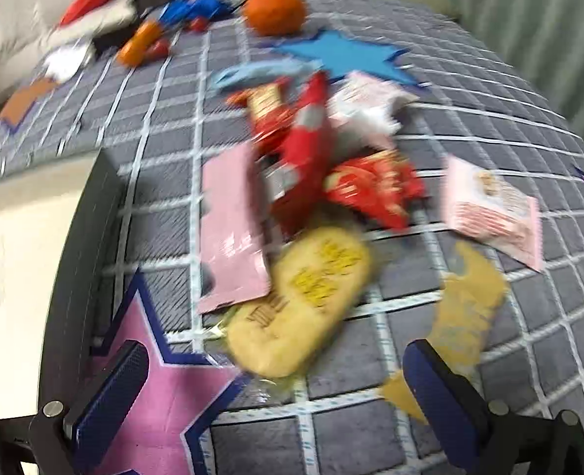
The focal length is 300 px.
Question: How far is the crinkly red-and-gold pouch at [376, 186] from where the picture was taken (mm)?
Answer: It's 142 millimeters away.

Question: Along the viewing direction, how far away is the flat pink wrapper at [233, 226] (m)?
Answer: The flat pink wrapper at [233, 226] sits about 0.14 meters away.

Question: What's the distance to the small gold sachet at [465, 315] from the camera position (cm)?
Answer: Its depth is about 13 centimeters.

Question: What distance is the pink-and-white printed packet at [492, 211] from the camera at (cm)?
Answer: The camera is 15 centimeters from the pink-and-white printed packet at [492, 211].

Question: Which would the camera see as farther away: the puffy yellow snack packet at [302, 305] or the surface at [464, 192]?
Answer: The surface at [464, 192] is deeper.

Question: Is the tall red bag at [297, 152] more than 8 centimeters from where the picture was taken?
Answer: Yes

